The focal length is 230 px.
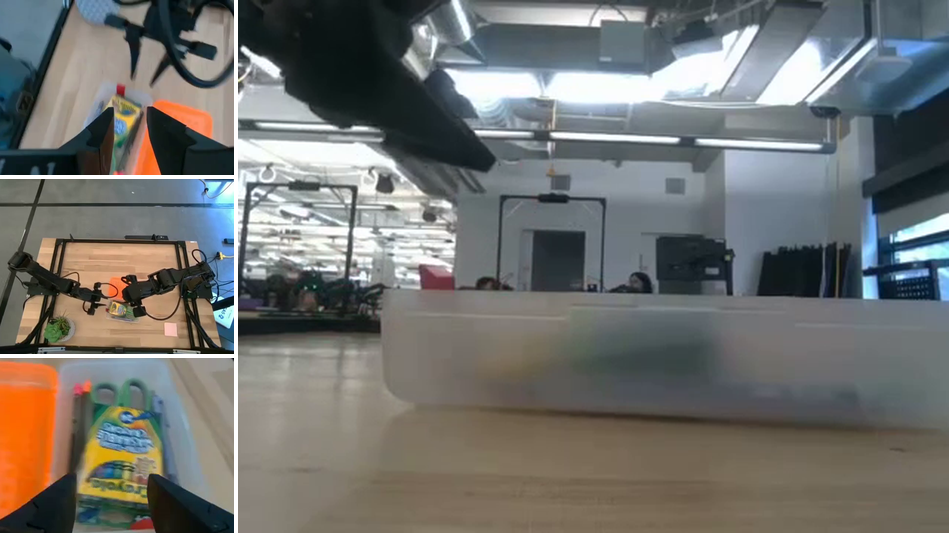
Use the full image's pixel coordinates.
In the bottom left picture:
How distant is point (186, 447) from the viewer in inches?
9.85

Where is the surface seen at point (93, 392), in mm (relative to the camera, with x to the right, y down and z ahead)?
(-31, -67, 293)

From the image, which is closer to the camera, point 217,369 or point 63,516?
point 63,516

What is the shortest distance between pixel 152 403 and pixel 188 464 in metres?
0.09

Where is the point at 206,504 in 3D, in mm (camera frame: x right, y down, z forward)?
(28, 19, 77)

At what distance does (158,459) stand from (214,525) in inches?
6.05

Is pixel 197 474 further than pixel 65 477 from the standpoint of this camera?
Yes

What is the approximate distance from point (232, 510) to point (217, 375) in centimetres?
20.1

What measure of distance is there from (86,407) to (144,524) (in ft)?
0.49

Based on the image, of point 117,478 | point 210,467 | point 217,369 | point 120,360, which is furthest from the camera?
point 217,369

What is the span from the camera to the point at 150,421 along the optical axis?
0.784 ft

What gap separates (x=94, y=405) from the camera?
238 mm

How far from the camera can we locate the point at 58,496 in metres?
0.08

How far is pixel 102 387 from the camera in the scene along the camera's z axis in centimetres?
30.3

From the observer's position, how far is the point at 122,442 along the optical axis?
8.60 inches

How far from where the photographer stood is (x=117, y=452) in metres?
0.21

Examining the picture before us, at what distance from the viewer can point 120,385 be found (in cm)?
30.9

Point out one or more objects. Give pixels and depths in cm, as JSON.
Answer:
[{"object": "yellow-green crayon box", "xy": [120, 460], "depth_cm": 20.9}]
